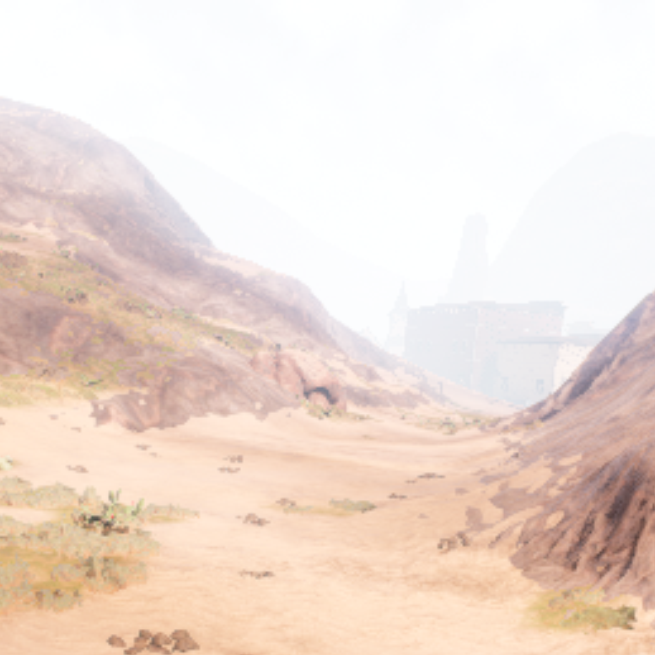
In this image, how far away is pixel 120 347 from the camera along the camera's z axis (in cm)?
3176

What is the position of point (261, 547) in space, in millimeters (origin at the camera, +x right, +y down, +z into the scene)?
(-992, 3320, 11646)

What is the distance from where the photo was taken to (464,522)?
12688 millimetres

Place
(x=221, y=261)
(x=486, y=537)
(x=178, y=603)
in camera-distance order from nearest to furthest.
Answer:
(x=178, y=603), (x=486, y=537), (x=221, y=261)

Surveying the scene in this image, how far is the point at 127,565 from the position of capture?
9.95 meters

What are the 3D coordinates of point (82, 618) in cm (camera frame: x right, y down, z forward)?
(-252, 299, 773)

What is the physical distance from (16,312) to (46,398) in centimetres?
639

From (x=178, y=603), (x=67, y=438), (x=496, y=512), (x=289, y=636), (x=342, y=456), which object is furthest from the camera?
(x=342, y=456)

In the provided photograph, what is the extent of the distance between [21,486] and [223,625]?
27.6 feet

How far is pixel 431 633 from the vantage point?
27.1ft

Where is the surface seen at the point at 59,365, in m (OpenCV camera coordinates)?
(-9.52, 1.47, 28.19)

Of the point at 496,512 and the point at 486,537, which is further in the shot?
the point at 496,512

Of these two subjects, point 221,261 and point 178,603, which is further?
point 221,261

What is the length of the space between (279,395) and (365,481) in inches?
689

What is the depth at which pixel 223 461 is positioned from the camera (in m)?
21.3

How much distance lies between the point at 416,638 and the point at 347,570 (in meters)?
2.75

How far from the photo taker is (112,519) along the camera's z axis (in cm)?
1152

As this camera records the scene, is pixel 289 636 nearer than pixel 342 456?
Yes

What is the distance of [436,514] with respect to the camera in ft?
44.8

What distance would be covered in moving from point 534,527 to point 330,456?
14.1 metres

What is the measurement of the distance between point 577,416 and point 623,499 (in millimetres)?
16314

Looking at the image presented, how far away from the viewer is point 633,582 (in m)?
8.97

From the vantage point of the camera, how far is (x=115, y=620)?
770cm
